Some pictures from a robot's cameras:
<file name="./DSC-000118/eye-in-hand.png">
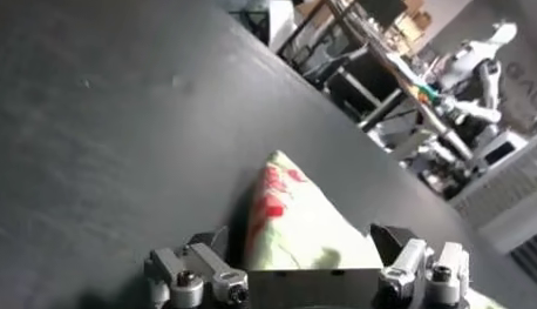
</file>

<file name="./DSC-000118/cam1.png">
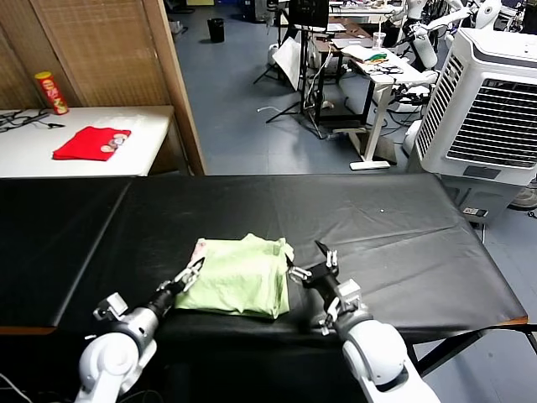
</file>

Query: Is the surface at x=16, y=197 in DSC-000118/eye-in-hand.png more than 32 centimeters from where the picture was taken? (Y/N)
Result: N
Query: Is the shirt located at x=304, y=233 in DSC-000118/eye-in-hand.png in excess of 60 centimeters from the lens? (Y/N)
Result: N
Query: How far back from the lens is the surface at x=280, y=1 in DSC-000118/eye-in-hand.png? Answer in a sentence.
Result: The surface at x=280, y=1 in DSC-000118/eye-in-hand.png sits about 317.2 centimeters away.
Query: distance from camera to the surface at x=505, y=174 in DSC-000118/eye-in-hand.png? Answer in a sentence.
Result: The surface at x=505, y=174 in DSC-000118/eye-in-hand.png sits about 150.7 centimeters away.
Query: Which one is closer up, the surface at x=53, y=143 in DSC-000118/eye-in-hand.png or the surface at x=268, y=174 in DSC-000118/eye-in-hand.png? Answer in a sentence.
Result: That would be the surface at x=53, y=143 in DSC-000118/eye-in-hand.png.
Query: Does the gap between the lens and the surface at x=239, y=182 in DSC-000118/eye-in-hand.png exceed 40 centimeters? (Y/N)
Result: N
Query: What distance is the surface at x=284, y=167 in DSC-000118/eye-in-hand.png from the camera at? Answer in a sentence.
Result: That's 29.2 centimeters.
